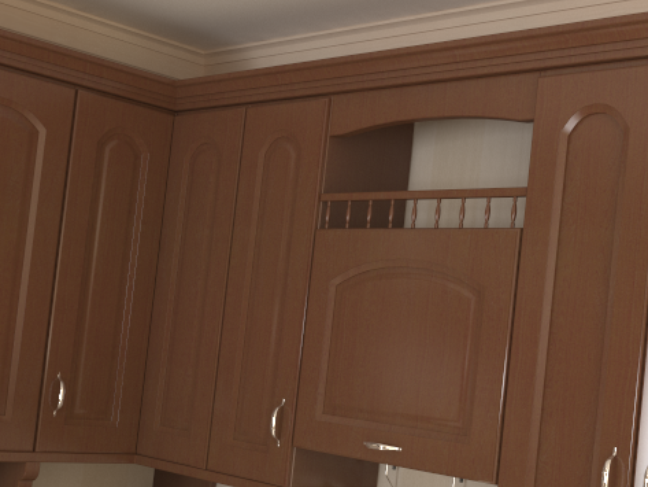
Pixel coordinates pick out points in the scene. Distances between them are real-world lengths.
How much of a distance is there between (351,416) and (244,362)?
40 centimetres

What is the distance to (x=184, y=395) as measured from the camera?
3119 mm

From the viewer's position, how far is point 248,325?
2980mm

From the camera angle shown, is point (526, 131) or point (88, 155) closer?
point (526, 131)

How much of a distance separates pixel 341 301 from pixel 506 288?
473mm

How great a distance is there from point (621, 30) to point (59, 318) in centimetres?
157

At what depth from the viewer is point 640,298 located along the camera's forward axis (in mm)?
2178

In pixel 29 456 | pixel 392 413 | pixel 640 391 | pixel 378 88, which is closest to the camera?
pixel 640 391

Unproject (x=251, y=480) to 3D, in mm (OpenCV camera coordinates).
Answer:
(-173, 565, 2879)

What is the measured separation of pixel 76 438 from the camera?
3103 millimetres

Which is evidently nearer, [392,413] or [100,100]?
[392,413]

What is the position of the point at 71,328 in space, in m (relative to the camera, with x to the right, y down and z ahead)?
(-0.64, 0.22, 3.10)

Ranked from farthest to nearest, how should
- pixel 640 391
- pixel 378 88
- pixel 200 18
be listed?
1. pixel 200 18
2. pixel 378 88
3. pixel 640 391

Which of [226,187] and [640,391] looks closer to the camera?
[640,391]

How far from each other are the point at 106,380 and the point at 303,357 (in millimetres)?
639

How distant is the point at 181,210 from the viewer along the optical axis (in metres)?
3.24

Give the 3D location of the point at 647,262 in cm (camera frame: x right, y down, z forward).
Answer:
(59, 3, 218)

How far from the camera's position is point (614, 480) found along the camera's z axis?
85.0 inches

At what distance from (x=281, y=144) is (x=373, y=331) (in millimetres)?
577

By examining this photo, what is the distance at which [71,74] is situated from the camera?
3.08 metres

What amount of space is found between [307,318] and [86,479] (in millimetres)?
1047

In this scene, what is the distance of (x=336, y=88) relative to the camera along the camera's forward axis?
2.85 metres

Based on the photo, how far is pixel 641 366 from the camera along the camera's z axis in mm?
2160
